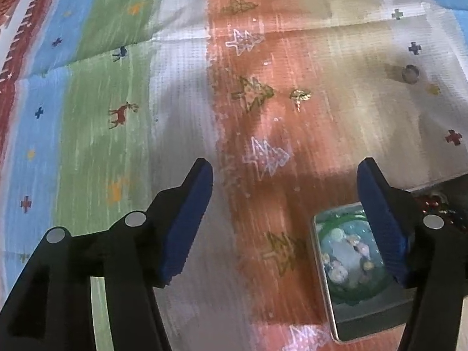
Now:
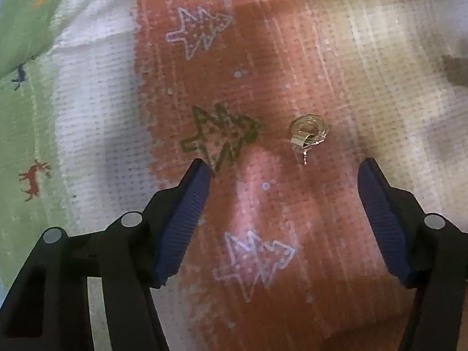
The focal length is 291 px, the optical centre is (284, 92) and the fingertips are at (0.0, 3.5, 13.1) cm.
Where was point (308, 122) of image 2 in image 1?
[301, 91]
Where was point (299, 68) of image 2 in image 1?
[298, 64]
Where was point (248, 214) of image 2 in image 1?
[265, 132]
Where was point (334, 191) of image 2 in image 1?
[313, 125]
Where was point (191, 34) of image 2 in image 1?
[240, 43]
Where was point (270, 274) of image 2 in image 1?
[274, 168]
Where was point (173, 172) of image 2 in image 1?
[224, 109]
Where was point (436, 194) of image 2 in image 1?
[376, 136]
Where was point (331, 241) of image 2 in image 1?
[311, 153]
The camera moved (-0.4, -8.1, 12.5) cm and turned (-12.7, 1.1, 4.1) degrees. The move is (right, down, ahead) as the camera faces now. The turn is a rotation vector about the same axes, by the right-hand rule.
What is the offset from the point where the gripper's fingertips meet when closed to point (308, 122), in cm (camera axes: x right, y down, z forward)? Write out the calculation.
Match in image 1: (301, 91)
Lens distortion: small
Corrected for the turn = (301, 91) rotated by (12.7, -1.1, -4.1) degrees = (293, 24)
Shift in y = 24 - 122 = -98 px
Pixels from centre = 24 - 92 = -68 px
Depth = (focal length * move down - pixels from centre * move ahead) / shift = (291 * (-8.1) - (-68) * 12.5) / (-98) = (-2357.1 - (-850)) / (-98) = -1507.1 / (-98) = 15.4 cm
Right of the camera = (x - centre x) * depth / focal length = (308 - 284) * 15.4 / 291 = 1.3 cm
Down from the camera = (y - centre y) * depth / focal length = (122 - 92) * 15.4 / 291 = 1.6 cm
Offset = (right, down, depth) - fingertips = (1.3, 1.6, 15.4) - (0.0, 3.5, 13.1) = (1.3, -1.9, 2.3) cm
Would the fingertips close on that exact spot? no
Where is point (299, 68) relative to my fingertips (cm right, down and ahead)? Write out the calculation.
Match in image 1: (298, 64)
Lens distortion: small
Corrected for the turn = (298, 64) rotated by (12.7, -1.1, -4.1) degrees = (288, -4)
Shift in y = -4 - 68 = -72 px
Pixels from centre = -4 - 92 = -96 px
Depth = (focal length * move down - pixels from centre * move ahead) / shift = (291 * (-8.1) - (-96) * 12.5) / (-72) = (-2357.1 - (-1200)) / (-72) = -1157.1 / (-72) = 16.1 cm
Right of the camera = (x - centre x) * depth / focal length = (299 - 284) * 16.1 / 291 = 0.8 cm
Down from the camera = (y - centre y) * depth / focal length = (68 - 92) * 16.1 / 291 = -1.3 cm
Offset = (right, down, depth) - fingertips = (0.8, -1.3, 16.1) - (0.0, 3.5, 13.1) = (0.8, -4.8, 3.0) cm
Would the fingertips close on that exact spot? no
